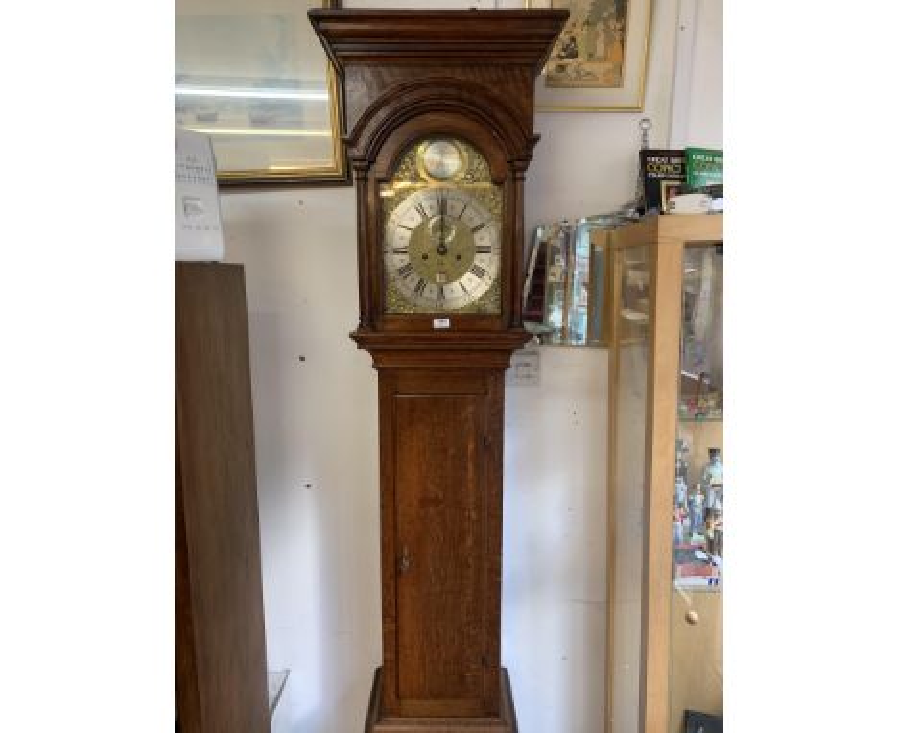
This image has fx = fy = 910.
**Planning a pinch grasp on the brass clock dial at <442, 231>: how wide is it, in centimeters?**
28.8

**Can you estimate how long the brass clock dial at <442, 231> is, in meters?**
0.432

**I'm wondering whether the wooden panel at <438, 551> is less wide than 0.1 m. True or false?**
False.

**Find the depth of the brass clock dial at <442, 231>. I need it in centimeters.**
228.9

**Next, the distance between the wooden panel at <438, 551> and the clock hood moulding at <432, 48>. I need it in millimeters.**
1242

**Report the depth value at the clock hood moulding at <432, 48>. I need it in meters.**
2.146

